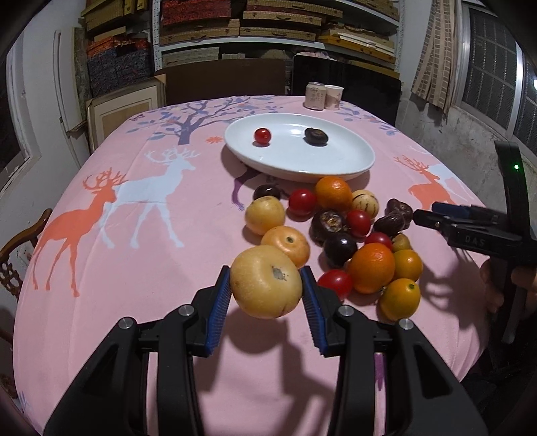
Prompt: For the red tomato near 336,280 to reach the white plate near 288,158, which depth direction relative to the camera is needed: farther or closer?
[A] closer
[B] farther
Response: B

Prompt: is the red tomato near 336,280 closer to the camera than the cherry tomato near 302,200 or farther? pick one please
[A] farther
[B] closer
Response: B

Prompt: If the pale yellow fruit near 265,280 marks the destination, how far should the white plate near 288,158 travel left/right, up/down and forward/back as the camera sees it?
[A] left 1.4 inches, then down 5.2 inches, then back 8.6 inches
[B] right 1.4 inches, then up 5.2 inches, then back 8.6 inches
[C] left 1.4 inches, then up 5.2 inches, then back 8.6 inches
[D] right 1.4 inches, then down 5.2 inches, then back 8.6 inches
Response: A

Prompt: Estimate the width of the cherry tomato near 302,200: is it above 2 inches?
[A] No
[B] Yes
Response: A

